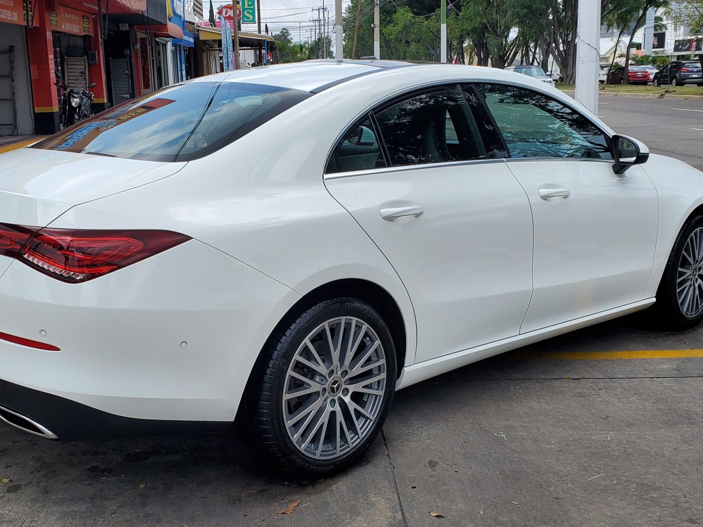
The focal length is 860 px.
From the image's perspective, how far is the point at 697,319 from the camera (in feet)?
17.5

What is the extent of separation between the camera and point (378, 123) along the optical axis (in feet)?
11.9

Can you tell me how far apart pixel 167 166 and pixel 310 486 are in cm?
134

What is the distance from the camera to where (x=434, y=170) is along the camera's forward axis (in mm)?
3745

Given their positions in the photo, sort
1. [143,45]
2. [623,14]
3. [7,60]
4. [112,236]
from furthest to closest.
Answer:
[623,14] → [143,45] → [7,60] → [112,236]

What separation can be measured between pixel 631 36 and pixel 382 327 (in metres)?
49.5

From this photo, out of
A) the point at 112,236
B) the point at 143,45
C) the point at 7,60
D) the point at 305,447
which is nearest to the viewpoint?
the point at 112,236

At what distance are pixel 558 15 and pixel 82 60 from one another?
101 ft

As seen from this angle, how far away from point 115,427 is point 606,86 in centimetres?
5466

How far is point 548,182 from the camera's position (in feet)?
13.8

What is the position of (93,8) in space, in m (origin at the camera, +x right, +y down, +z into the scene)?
(-6.83, -6.77, 22.65)

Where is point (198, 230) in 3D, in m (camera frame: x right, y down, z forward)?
(-0.51, -0.11, 2.85)

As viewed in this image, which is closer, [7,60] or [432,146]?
[432,146]

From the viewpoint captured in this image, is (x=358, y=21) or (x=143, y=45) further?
(x=358, y=21)

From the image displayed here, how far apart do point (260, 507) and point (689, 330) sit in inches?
129

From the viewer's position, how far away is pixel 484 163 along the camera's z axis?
3.99m

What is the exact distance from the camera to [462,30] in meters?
60.2

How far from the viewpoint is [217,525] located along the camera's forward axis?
3026mm

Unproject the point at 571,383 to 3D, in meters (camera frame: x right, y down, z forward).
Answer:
(1.12, 0.61, 4.46)

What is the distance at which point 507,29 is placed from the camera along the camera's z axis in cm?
5508

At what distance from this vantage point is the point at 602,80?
198ft

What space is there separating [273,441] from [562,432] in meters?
1.42

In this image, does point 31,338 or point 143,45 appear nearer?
point 31,338
